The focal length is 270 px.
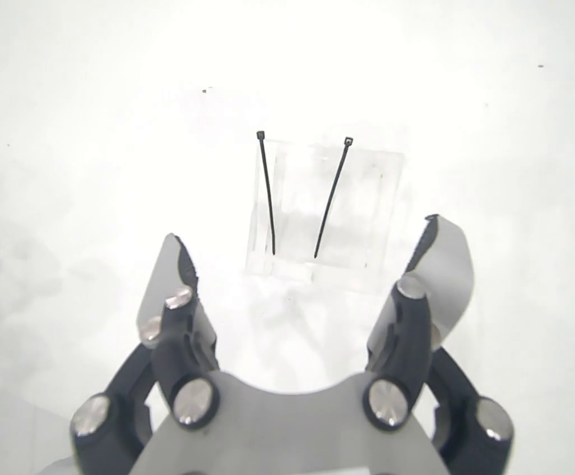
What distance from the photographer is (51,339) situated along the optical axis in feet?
0.894

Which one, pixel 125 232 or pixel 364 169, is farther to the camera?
pixel 125 232

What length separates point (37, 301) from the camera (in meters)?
0.267

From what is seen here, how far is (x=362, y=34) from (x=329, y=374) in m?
0.264

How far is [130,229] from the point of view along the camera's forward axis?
0.765ft

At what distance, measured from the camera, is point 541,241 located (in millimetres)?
167

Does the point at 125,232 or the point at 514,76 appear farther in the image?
the point at 125,232

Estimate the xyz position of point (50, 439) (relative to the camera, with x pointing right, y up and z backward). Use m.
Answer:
(-1.191, -1.015, -1.360)

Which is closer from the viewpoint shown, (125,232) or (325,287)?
(325,287)

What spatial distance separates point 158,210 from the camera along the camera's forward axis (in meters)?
0.224

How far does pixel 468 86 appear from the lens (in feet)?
0.526

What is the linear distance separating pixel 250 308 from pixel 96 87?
227mm

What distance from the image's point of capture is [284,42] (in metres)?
0.178

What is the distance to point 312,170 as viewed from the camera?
19.2 cm

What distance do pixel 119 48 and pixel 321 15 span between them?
16.2 cm

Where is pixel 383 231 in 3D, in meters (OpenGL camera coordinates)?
(0.076, 0.006, -0.190)

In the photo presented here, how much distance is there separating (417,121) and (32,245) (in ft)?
1.187

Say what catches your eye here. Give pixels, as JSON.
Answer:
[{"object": "clear sheet", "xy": [377, 209]}]
